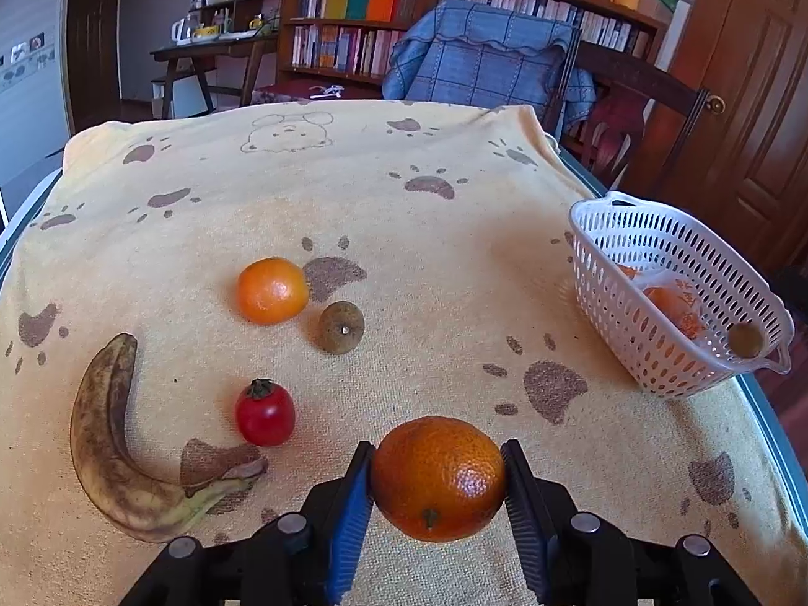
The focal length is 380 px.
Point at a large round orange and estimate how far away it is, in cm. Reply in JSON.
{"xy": [436, 482], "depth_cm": 9.6}
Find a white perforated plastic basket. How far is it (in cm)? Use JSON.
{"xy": [619, 228], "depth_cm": 27.4}
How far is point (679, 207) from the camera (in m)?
1.167
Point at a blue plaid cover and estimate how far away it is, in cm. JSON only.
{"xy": [471, 54], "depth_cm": 88.8}
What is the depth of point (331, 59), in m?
1.301
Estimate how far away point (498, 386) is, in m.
0.216
